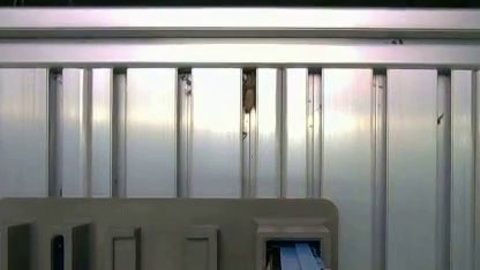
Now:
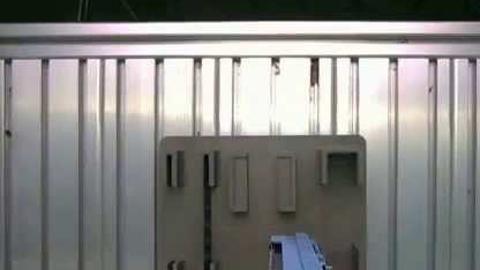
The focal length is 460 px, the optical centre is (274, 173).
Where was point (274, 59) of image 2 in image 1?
[181, 70]
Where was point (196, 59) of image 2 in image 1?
[55, 69]
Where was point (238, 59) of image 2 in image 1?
[122, 69]
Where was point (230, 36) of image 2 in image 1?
[110, 32]
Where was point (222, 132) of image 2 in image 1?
[96, 190]
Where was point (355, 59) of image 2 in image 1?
[317, 70]
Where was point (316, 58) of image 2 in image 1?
[252, 68]
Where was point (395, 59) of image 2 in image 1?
[382, 69]
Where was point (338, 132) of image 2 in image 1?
[289, 190]
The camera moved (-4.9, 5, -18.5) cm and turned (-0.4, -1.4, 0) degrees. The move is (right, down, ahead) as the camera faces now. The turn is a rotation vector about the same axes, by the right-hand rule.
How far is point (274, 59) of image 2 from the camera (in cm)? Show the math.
In image 1: (181, 70)
Lens distortion: small
Without the rotation = (181, 70) rotated by (0.4, 1.4, 0) degrees = (193, 67)
Disparity in x = 193 − 274 = -81 px
Pixels from centre = 193 − 274 = -81 px
Depth = (focal length × move right − pixels from centre × move ahead) ÷ disparity = (460 × (-4.9) − (-81) × (-18.5)) ÷ (-81) = (-2254 − 1498.5) ÷ (-81) = -3752.5 ÷ (-81) = 46.3 cm
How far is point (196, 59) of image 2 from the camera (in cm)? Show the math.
In image 1: (55, 69)
Lens distortion: small
Without the rotation = (55, 69) rotated by (0.4, 1.4, 0) degrees = (68, 67)
Disparity in x = 68 − 196 = -128 px
Pixels from centre = 68 − 274 = -206 px
Depth = (focal length × move right − pixels from centre × move ahead) ÷ disparity = (460 × (-4.9) − (-206) × (-18.5)) ÷ (-128) = (-2254 − 3811) ÷ (-128) = -6065 ÷ (-128) = 47.4 cm
